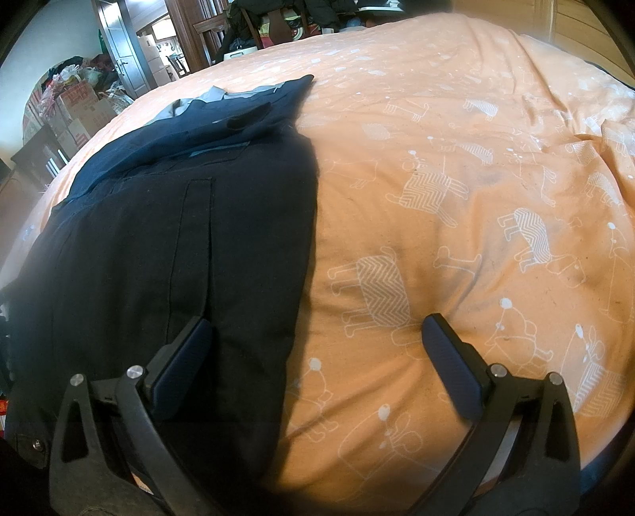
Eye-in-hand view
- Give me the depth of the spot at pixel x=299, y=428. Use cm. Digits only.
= 7.8
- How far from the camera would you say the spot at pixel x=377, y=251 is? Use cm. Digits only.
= 11.8
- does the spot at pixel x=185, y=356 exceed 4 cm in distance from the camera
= Yes.
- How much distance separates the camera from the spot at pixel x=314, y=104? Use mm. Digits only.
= 252
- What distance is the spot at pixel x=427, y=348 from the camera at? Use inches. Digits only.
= 3.6
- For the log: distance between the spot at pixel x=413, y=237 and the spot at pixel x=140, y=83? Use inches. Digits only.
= 115.9
